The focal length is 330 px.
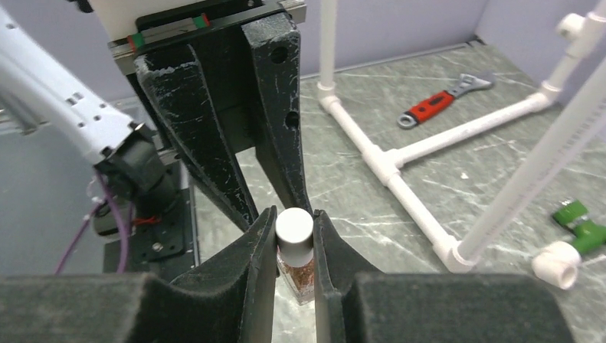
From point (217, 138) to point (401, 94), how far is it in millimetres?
595

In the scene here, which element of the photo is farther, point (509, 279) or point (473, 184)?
point (473, 184)

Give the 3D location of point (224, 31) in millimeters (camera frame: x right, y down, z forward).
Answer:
(-30, -54, 128)

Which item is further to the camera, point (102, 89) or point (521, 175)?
point (102, 89)

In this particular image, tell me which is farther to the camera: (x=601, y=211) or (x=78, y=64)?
(x=78, y=64)

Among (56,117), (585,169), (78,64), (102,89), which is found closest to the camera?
(56,117)

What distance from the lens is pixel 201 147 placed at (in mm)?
143

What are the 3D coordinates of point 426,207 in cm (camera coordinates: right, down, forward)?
(19.0, 5.6, 50.7)

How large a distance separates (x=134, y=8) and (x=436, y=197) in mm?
491

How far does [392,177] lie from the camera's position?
1.679 feet

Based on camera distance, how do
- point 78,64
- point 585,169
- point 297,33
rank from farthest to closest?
1. point 78,64
2. point 585,169
3. point 297,33

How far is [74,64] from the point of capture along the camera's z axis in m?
0.63

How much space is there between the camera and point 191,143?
5.50 inches

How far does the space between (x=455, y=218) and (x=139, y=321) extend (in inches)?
20.63

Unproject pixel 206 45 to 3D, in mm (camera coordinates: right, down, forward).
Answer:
(-37, -48, 128)

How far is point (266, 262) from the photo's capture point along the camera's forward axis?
99 mm

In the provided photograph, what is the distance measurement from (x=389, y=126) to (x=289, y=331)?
392 mm

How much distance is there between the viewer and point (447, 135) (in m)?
0.56

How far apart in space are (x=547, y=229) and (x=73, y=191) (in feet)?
2.45

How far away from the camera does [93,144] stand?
1.271 feet

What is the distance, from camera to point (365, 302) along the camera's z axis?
32mm

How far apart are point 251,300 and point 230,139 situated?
0.10 metres

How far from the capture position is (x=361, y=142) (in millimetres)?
563
